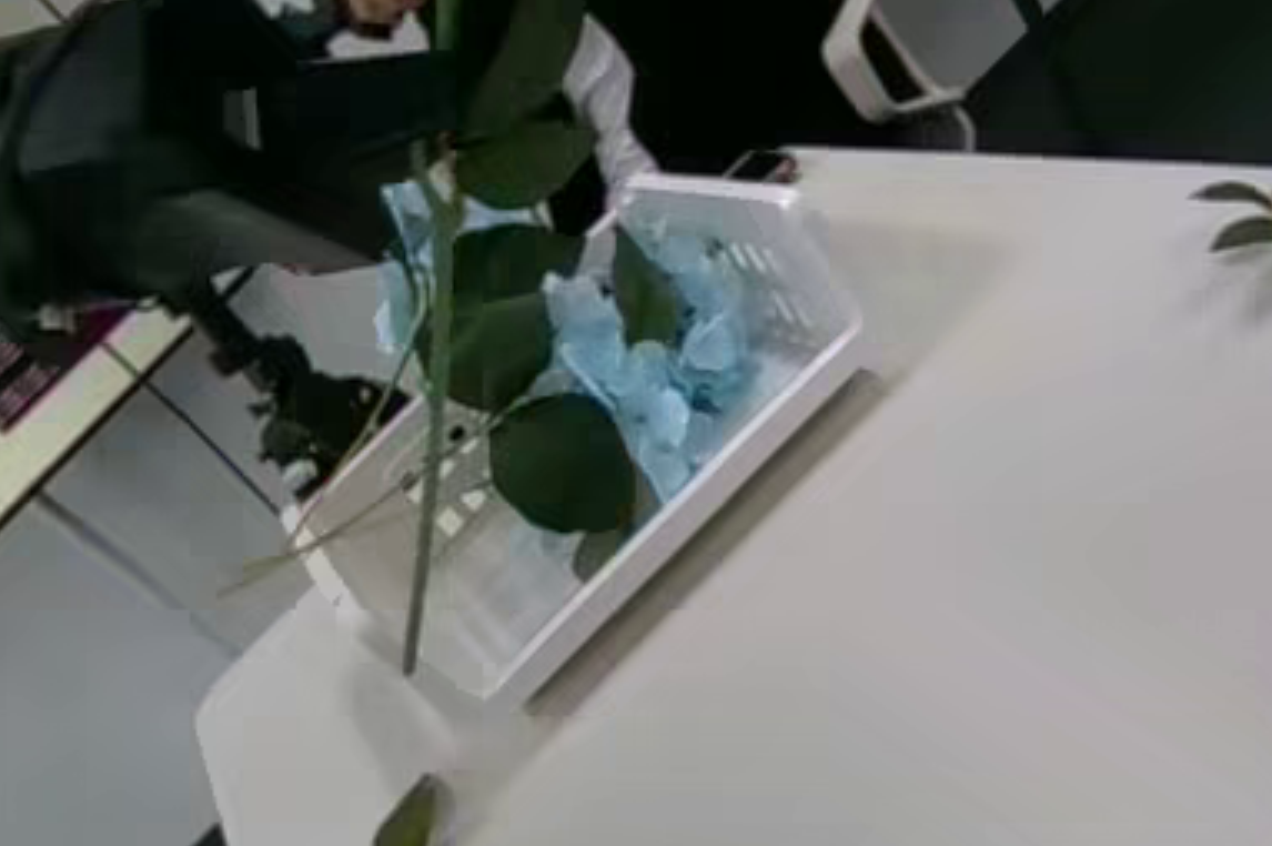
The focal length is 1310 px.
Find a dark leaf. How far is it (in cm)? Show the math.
Location: (574, 464)
Opposite edges: (491, 464), (631, 464)
Apparent span = 631 − 491 = 140 px
True span ≈ 8.7 cm
Depth = focal length × true span ÷ apparent span = 1310 × 8.7 ÷ 140 = 81.4 cm
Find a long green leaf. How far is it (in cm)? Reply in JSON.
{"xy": [524, 168], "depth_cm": 41.7}
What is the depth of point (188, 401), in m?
2.283
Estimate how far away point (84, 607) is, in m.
2.345
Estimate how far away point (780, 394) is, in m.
0.790
